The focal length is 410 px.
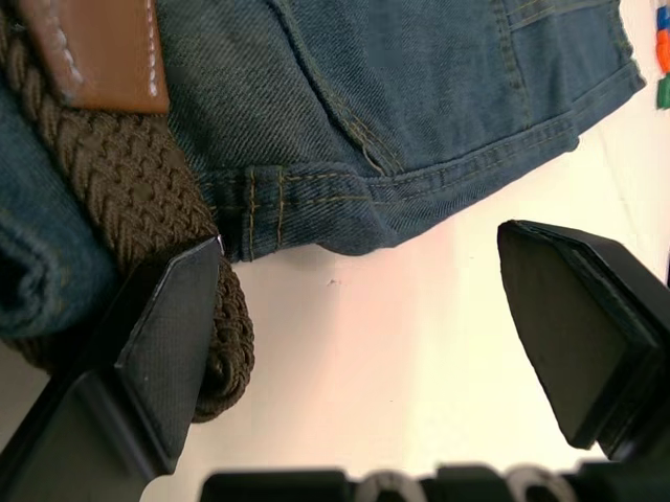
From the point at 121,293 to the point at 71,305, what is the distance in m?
0.013

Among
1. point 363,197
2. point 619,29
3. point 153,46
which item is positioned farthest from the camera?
point 619,29

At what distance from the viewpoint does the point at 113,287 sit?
0.076m

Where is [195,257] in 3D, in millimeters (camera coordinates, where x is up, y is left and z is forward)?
(-2, 26, 78)

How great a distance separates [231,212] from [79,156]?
0.138 feet

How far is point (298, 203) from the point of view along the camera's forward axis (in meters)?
0.114

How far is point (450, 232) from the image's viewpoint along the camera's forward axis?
0.646 ft

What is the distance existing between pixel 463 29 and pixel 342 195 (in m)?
0.133

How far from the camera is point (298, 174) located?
0.113 metres

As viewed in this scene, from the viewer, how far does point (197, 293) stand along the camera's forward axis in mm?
80

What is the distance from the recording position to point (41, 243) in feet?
0.214

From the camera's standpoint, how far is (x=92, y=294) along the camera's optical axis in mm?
72

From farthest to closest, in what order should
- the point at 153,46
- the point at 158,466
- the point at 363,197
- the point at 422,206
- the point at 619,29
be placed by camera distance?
the point at 619,29 → the point at 422,206 → the point at 363,197 → the point at 153,46 → the point at 158,466

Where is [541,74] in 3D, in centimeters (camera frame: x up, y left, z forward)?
(9.9, -12.1, 23.3)

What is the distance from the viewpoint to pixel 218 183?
0.109 meters

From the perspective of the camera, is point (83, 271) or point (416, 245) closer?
point (83, 271)

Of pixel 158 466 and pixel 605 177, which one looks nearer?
pixel 158 466

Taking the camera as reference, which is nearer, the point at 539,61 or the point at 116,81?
the point at 116,81

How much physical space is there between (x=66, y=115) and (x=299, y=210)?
0.059m

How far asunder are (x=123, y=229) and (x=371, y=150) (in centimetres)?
9.3

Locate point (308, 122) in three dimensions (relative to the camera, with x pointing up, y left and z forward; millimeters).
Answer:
(35, 7, 118)

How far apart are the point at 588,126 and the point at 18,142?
1.014ft

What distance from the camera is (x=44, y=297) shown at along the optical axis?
0.065 metres
